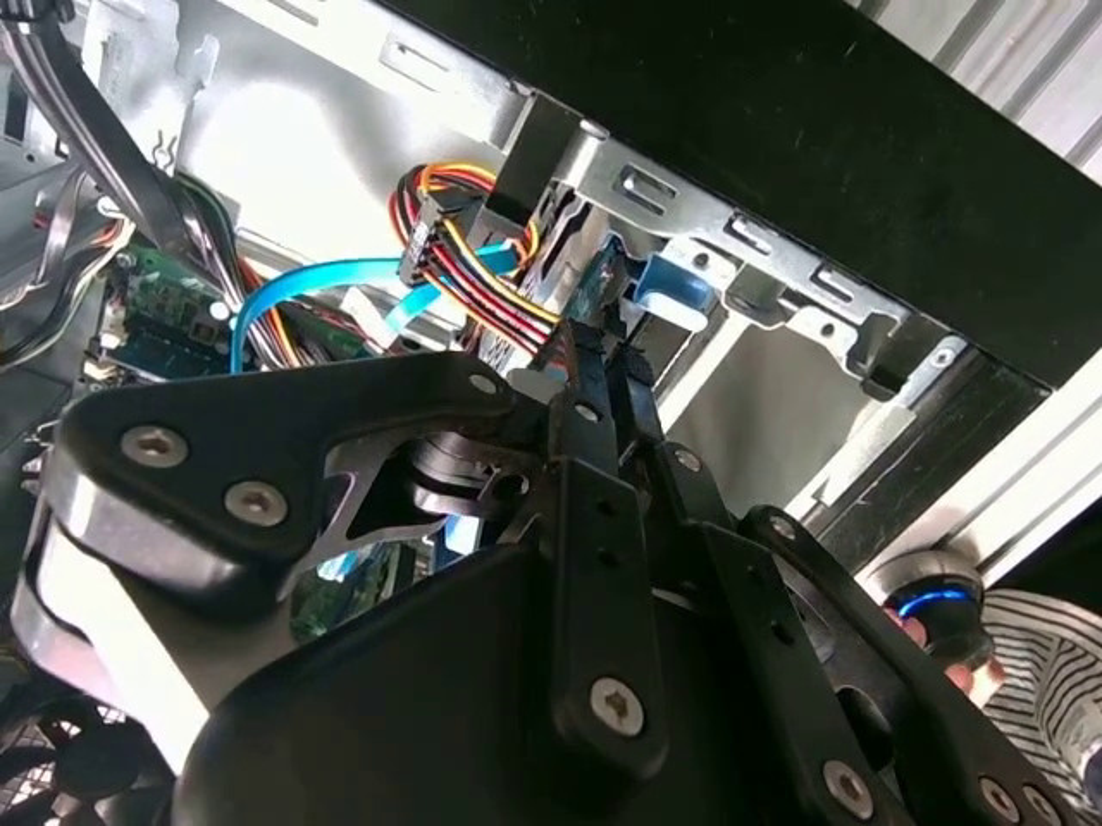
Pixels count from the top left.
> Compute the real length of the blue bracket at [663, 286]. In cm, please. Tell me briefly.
About 1.7 centimeters.
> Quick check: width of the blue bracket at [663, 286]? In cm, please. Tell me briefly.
1.2 centimeters, roughly.
